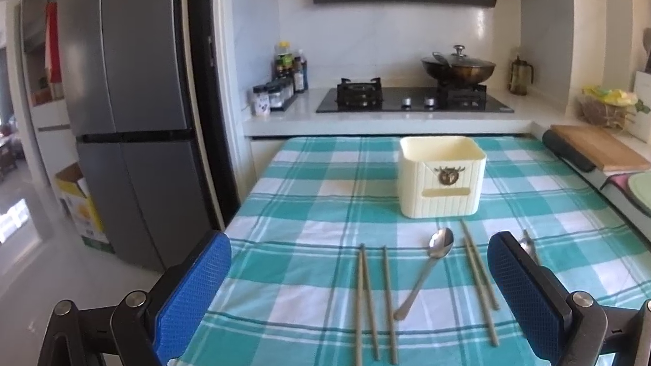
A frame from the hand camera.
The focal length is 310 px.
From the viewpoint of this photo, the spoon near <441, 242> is 48.5 centimetres away.
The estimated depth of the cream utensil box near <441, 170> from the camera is 53.9 centimetres.
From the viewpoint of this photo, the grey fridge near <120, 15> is 81.5 centimetres away.
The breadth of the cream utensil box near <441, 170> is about 16.5 centimetres.
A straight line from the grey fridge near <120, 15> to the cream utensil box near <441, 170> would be 122.0 centimetres long.
